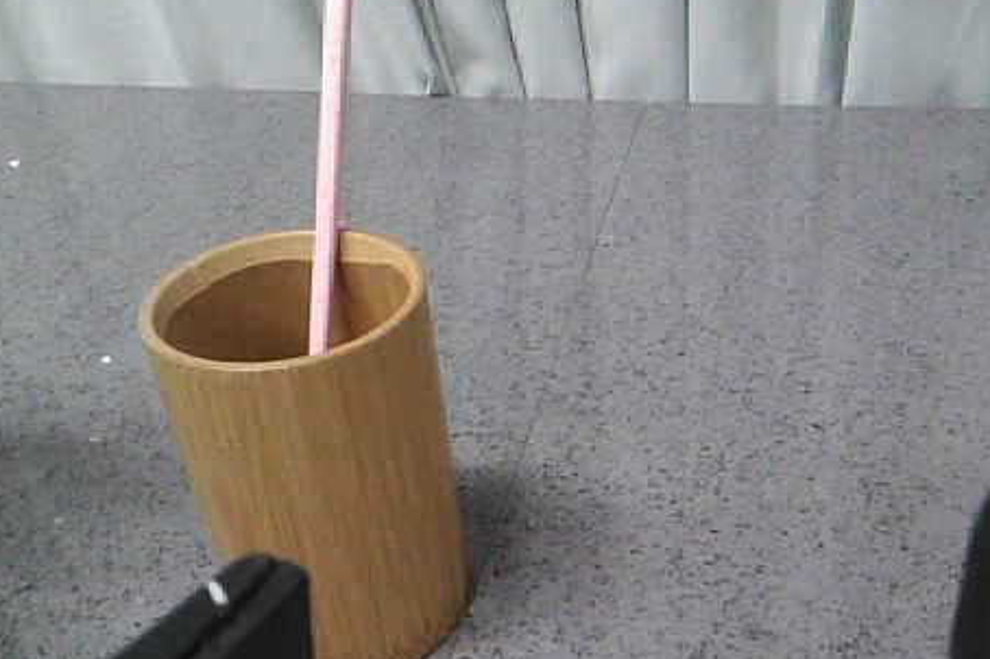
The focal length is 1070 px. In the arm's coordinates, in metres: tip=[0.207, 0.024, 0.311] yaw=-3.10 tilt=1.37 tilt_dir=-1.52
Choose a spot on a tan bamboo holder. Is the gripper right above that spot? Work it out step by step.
Tan bamboo holder: at (319, 459)
Going straight down, the gripper lands: below the picture
Offset right in the picture ≈ -0.093 m
Offset up in the picture ≈ 0.156 m
Picture right, in the arm's axes = (cos(yaw), sin(yaw)) = (cos(-3.10), sin(-3.10)) = (-0.999, -0.042)
Picture up, in the arm's axes = (-sin(yaw), cos(yaw)) = (0.042, -0.999)
Move = offset right × picture right + offset up × picture up = -0.093 × (-0.999, -0.042) + 0.156 × (0.042, -0.999) = (0.099, -0.152) m
Goal = tip + move = (0.207, 0.024) + (0.099, -0.152) = (0.306, -0.128) m
Length of the move = √(0.099² + (-0.152)²) = 0.181 m
Lined up (within 0.02 m)? 0.181 ≥ 0.02, so no
